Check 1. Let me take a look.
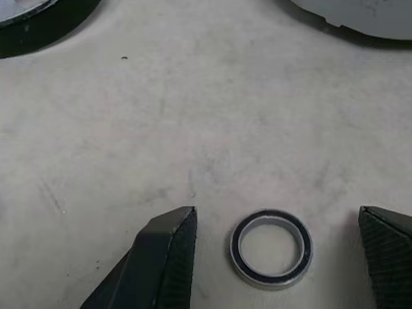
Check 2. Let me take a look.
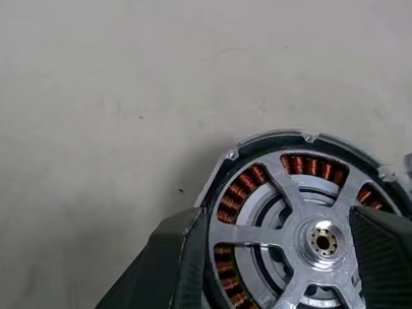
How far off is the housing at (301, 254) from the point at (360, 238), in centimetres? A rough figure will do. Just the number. 3
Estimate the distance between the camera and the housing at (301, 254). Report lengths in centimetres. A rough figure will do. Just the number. 13
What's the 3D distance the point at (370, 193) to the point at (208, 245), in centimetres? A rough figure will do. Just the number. 7
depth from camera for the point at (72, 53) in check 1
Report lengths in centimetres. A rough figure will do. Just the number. 15
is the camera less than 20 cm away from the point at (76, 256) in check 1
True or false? true
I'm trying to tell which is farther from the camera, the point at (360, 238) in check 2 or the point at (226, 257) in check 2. point at (226, 257) in check 2
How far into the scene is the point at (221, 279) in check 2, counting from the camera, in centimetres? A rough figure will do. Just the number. 12
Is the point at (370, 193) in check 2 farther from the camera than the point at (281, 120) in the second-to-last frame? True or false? true
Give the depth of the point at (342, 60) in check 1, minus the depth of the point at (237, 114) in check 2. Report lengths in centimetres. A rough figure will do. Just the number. -5
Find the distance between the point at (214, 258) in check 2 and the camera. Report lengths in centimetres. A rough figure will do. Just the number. 12
